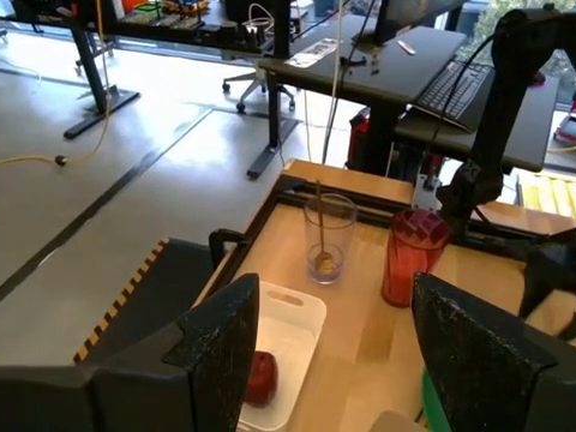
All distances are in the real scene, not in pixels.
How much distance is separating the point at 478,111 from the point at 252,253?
710 mm

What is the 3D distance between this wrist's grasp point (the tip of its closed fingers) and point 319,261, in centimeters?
54.9

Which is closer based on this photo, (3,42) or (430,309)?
(430,309)

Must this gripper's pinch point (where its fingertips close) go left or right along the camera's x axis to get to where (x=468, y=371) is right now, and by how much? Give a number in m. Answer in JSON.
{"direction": "right", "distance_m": 0.023}

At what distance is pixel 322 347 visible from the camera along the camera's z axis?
593mm

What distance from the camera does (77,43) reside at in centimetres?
249.3

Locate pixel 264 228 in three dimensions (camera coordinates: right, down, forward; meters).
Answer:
(-0.046, 0.026, 0.787)

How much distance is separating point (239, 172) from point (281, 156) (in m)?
0.306

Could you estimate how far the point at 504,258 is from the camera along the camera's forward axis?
73.8 centimetres

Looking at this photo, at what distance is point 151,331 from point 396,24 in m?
1.360

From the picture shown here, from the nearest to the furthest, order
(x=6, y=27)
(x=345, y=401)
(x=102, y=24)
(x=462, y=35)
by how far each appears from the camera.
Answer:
(x=345, y=401) → (x=462, y=35) → (x=102, y=24) → (x=6, y=27)

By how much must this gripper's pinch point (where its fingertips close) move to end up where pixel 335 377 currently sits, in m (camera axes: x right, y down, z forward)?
(0.056, 0.213, 0.448)

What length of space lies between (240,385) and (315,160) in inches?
94.88

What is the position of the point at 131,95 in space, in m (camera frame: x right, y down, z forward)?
(-1.210, -0.933, 3.032)

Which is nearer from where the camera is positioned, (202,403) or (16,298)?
(202,403)

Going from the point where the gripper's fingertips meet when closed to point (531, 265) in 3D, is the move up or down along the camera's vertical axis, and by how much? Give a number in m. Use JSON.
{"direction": "down", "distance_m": 0.046}

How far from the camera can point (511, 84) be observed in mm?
562

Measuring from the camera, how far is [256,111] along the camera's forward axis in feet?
9.611

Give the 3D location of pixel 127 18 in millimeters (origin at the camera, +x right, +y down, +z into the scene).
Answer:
(-808, -997, 1976)

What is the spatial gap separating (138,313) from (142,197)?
79.6cm

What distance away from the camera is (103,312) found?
1623 millimetres

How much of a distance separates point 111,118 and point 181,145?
67.8 centimetres

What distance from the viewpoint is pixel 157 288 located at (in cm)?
169.6

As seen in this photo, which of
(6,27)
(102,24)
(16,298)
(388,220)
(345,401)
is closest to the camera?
(345,401)

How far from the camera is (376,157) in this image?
3.606ft

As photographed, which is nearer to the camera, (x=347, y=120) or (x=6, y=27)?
(x=347, y=120)

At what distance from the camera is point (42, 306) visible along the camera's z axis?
5.378 ft
